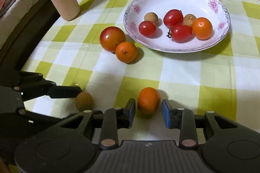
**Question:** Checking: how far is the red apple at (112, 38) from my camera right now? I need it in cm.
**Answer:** 20.4 cm

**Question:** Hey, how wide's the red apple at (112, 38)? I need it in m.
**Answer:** 0.042 m

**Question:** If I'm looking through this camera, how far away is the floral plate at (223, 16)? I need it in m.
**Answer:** 0.199 m

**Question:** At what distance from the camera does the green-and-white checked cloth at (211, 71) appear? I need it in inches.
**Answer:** 7.3 in

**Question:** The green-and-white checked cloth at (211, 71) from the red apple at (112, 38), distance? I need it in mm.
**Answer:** 158 mm

